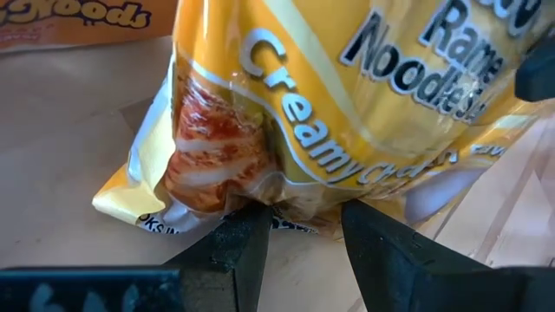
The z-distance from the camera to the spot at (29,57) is 2.9 inches.
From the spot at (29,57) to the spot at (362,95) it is 3.4 inches.
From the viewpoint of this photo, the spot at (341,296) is 4.3 inches away.
